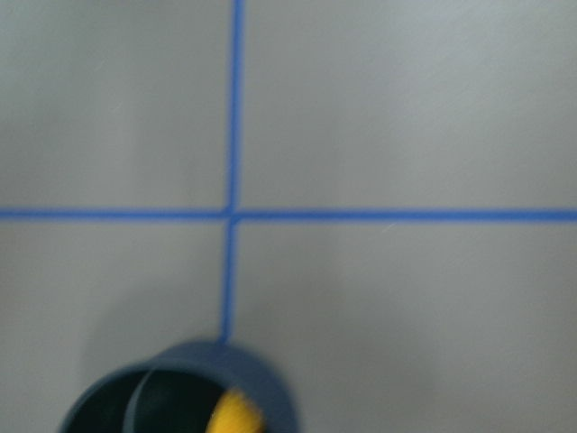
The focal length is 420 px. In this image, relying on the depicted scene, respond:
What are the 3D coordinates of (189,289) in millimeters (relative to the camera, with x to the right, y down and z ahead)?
(-86, 65, 363)

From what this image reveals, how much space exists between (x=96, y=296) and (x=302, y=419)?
21.1 cm

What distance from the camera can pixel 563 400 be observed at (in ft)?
1.02

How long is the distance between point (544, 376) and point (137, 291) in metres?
0.34

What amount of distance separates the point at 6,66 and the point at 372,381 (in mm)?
447

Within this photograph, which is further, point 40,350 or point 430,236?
point 40,350

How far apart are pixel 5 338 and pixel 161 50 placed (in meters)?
0.31

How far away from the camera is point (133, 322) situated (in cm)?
37.1

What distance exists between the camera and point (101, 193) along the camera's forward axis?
1.249 feet

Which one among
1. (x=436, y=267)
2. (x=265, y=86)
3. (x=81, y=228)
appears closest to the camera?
(x=436, y=267)

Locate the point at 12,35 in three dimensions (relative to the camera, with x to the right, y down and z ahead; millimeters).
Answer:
(-270, -175, 403)

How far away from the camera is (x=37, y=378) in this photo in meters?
0.39

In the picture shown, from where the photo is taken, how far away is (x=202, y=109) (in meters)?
0.37

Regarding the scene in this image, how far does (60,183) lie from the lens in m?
0.39

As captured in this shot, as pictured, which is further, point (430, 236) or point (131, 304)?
point (131, 304)

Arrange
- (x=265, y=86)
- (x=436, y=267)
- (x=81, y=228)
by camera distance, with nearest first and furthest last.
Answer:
(x=436, y=267) → (x=265, y=86) → (x=81, y=228)

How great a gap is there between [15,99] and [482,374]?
48.2cm

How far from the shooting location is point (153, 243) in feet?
1.22

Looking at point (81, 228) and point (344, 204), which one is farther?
point (81, 228)

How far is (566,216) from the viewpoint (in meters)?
0.32

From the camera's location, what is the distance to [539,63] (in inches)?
12.62

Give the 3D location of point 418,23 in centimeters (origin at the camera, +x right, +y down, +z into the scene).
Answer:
(10.6, -15.5, 33.7)

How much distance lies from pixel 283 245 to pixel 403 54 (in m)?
0.18
